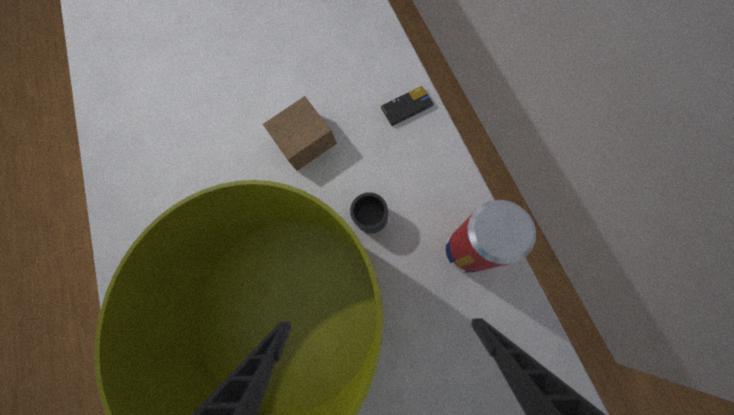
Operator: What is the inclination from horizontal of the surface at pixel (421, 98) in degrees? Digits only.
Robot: 0
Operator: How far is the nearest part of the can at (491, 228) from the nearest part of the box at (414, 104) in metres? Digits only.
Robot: 0.166
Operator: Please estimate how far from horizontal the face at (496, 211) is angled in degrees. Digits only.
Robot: 0
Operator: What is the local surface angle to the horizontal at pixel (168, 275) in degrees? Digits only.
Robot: 86
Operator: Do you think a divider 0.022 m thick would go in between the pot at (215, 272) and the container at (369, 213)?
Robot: no
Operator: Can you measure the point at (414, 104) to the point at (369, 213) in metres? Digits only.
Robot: 0.164
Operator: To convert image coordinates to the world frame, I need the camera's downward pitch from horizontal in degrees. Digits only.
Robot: 74
